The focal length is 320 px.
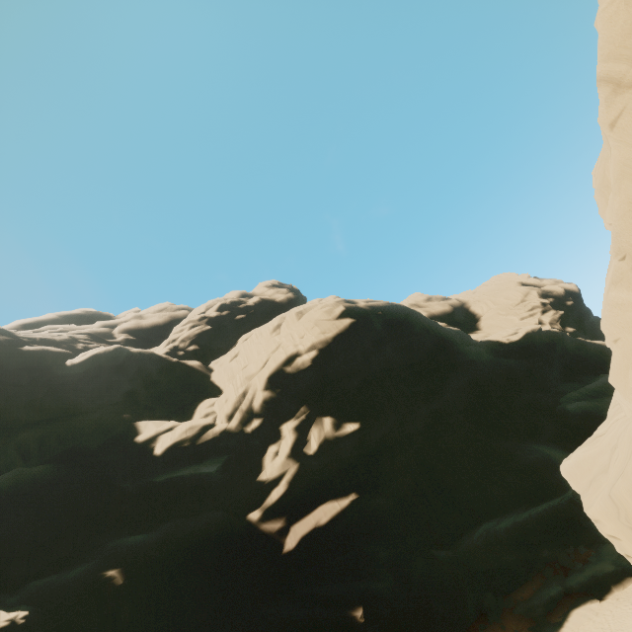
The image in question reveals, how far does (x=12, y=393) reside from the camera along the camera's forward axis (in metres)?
40.7

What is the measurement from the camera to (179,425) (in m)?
36.4

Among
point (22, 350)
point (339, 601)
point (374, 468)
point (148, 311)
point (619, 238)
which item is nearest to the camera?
point (619, 238)

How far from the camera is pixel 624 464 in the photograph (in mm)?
10523

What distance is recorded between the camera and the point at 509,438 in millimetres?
35750

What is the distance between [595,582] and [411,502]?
13.6m

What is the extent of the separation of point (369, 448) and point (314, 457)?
18.5 ft

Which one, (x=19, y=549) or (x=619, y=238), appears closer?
(x=619, y=238)

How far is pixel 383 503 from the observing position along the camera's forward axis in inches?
1184

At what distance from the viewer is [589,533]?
28.2m

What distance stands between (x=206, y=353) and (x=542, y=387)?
5161 cm

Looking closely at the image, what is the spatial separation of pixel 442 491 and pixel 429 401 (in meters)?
10.3

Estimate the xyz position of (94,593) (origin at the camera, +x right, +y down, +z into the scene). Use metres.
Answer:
(-14.14, 17.73, 20.16)

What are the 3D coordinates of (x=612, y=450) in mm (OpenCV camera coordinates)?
(12061, 5479, 12844)

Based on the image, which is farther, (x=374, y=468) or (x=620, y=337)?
(x=374, y=468)

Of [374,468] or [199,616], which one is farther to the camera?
[374,468]

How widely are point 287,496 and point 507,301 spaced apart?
63.9 meters

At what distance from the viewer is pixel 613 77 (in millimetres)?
11492

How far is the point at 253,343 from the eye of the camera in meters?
47.5

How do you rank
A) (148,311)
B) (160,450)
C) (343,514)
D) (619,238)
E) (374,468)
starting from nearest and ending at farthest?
(619,238) < (343,514) < (374,468) < (160,450) < (148,311)

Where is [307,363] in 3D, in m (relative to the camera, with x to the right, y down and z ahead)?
(-0.94, 5.37, 35.44)

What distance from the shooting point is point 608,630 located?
19156mm

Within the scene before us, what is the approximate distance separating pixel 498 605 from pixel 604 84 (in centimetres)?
3432
